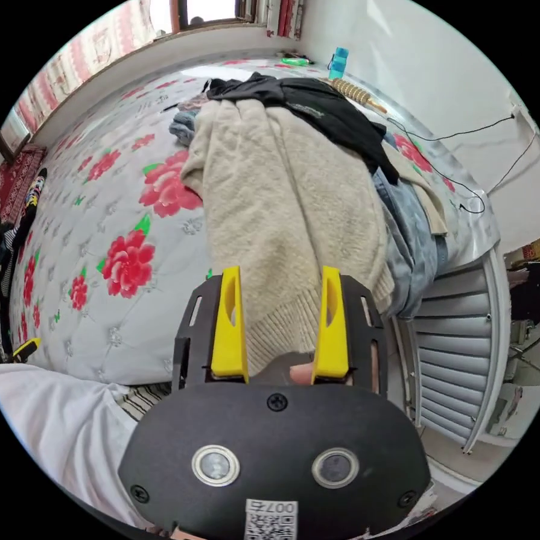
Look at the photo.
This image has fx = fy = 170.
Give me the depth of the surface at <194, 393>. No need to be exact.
5cm

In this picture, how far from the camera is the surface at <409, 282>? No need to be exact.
23cm

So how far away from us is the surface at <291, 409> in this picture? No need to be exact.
4cm

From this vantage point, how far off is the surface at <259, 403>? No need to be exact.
4cm

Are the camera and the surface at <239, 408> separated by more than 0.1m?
no

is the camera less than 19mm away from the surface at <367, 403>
no

